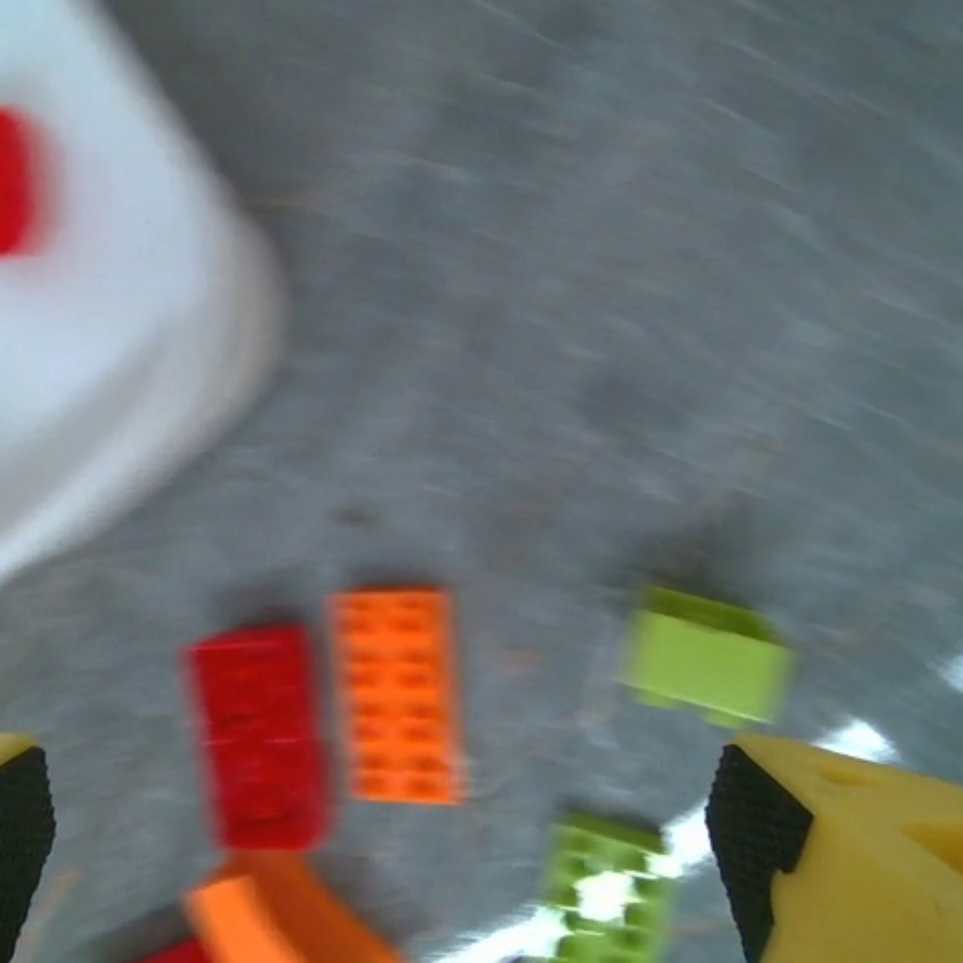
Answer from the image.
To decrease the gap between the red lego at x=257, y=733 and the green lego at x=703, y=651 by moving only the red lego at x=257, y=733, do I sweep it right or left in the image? right
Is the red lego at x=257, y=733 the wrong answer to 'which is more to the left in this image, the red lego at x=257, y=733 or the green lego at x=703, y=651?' no
